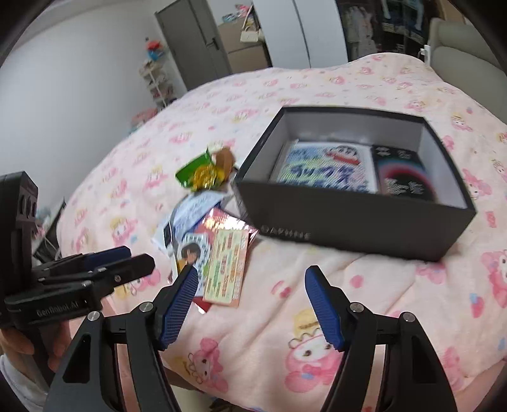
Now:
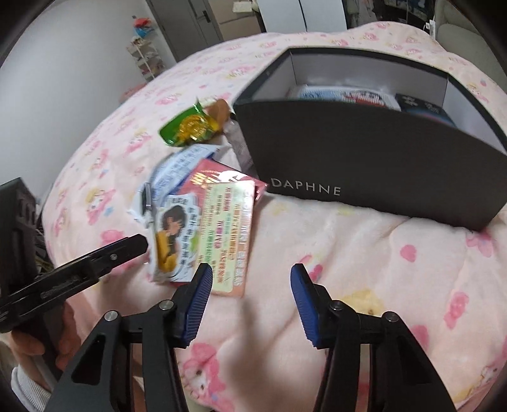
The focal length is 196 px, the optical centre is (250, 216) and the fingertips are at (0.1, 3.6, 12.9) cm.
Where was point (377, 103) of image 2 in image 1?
[352, 158]
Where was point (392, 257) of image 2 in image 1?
[343, 284]
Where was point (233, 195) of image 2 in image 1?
[233, 238]
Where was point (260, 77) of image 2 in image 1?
[255, 149]
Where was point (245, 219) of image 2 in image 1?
[242, 255]
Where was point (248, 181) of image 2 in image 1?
[245, 228]
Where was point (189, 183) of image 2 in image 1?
[202, 225]
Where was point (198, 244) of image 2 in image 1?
[209, 271]
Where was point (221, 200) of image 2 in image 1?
[226, 241]
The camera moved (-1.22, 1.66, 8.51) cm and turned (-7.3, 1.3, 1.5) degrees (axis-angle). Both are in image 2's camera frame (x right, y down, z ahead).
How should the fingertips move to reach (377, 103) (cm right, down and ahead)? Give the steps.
Match in image 1: (352, 158)
Lens distortion: too large to triangulate
Depth ≈ 19.3 cm
Right of the camera ≈ 17.5 cm
Down from the camera ≈ -15.7 cm
From the fingertips = (right, down, depth) − fingertips = (17.5, -15.7, 19.3) − (0.1, 3.6, 12.9) = (17.4, -19.3, 6.4) cm
Between the fingers? no
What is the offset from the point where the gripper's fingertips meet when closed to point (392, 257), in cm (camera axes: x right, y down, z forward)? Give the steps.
Match in image 1: (343, 284)
Lens distortion: too large to triangulate
Depth ≈ 13.2 cm
Right of the camera ≈ 12.0 cm
Down from the camera ≈ 3.4 cm
From the fingertips = (right, down, depth) − fingertips = (12.0, 3.4, 13.2) − (0.1, 3.6, 12.9) = (11.9, -0.2, 0.3) cm
Between the fingers? no
